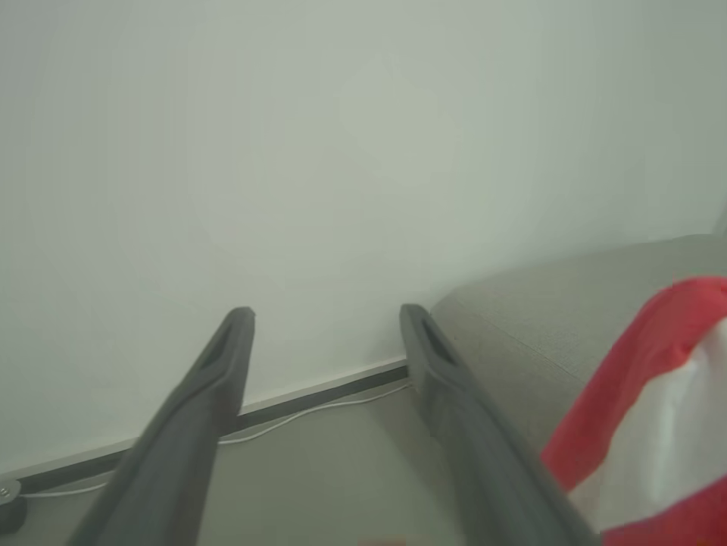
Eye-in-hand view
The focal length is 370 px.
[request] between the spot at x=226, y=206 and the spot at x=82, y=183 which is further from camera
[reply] spot at x=226, y=206
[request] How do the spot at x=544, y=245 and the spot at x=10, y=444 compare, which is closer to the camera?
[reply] spot at x=10, y=444
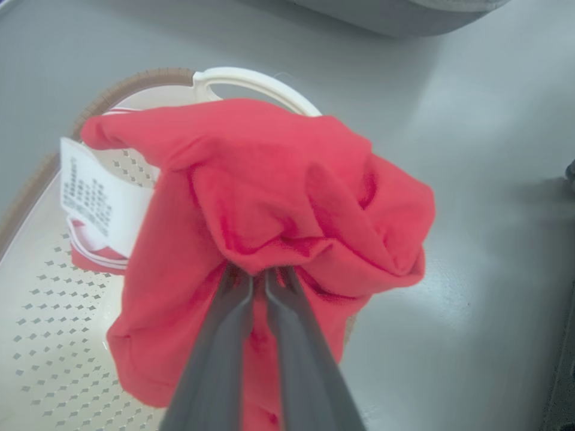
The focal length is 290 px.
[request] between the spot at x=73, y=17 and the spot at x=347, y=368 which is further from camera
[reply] spot at x=73, y=17
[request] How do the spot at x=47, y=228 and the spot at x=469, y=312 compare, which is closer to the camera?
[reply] spot at x=47, y=228
